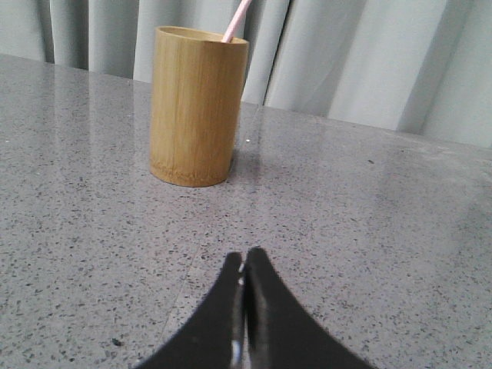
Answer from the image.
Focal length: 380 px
For the bamboo cup, the width is 8 centimetres.
The longest visible dimension of the bamboo cup is 15 centimetres.
The real-world distance between the chopstick located at (236, 19) and the bamboo cup located at (197, 107) is approximately 10 centimetres.
The distance between the lens and the bamboo cup is 31 centimetres.
